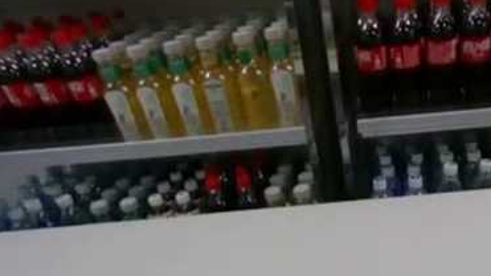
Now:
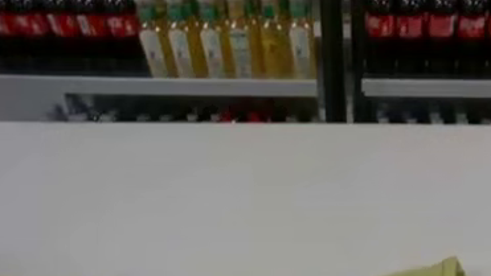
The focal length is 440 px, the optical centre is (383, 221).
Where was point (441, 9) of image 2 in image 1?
[439, 33]
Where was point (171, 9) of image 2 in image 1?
[137, 66]
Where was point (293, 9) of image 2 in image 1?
[272, 51]
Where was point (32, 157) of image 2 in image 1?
out of view
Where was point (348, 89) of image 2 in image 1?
[342, 129]
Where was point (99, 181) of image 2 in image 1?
out of view
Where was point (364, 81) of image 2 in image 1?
[360, 121]
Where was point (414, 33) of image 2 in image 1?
[411, 63]
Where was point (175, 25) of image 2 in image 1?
[143, 83]
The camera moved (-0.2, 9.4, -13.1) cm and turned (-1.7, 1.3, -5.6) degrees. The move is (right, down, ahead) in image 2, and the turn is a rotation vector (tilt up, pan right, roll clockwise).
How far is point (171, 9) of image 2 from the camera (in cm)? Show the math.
In image 1: (137, 66)
Lens distortion: small
Without the rotation = (137, 66) rotated by (1.7, -1.3, 5.6) degrees = (138, 25)
Parallax in x = 138 - 171 = -33 px
Pixels from centre = 138 - 383 = -245 px
Depth = (focal length × move right - pixels from centre × move ahead) / parallax = (440 × (-0.2) - (-245) × (-13.1)) / (-33) = (-88 - 3209.5) / (-33) = -3297.5 / (-33) = 99.9 cm
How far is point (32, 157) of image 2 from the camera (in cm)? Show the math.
In image 1: out of view, so can't triangulate
Depth ≈ 51.1 cm
